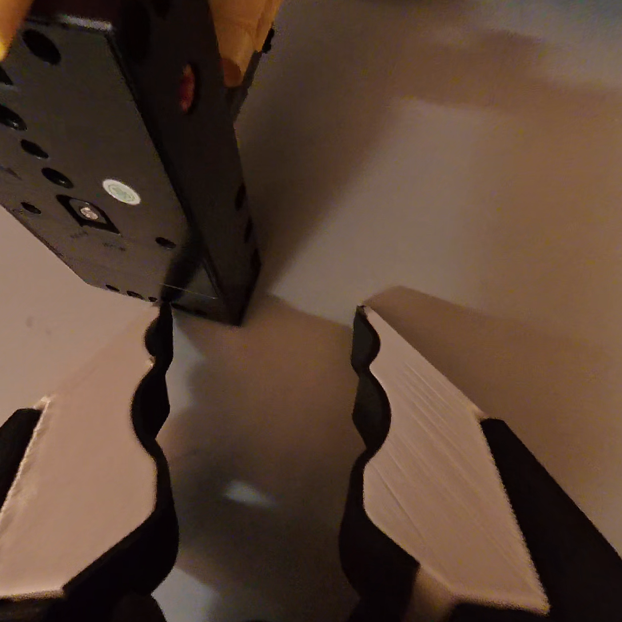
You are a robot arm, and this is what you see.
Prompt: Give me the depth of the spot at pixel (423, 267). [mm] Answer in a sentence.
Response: The camera is separated from the spot at pixel (423, 267) by 165 millimeters.

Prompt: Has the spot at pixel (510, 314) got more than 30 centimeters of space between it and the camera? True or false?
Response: false

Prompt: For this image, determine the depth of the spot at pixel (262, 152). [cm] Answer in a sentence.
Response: The estimated depth of the spot at pixel (262, 152) from the camera is 17.7 centimeters.

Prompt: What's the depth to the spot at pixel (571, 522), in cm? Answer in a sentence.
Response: The estimated depth of the spot at pixel (571, 522) from the camera is 7.3 centimeters.

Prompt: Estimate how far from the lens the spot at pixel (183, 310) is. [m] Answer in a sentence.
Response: The camera is separated from the spot at pixel (183, 310) by 0.151 meters.

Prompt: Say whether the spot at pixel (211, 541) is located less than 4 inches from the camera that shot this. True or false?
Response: false

